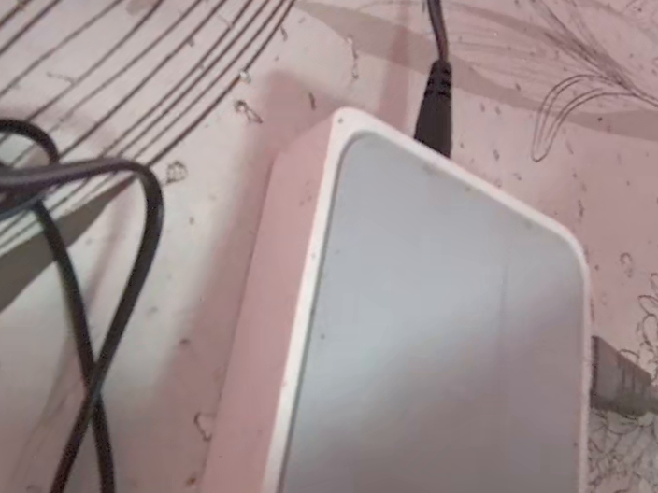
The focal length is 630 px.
depth margin the spot at <222, 66> over the spot at <6, 247> = 3 cm
depth margin the spot at <642, 50> over the spot at <36, 230> = 12 cm
depth margin the spot at <629, 215> over the spot at <560, 392> = 7 cm
the spot at <551, 282> z distance from camera = 13 cm
real distance the spot at <222, 66> to the spot at <6, 247> = 5 cm
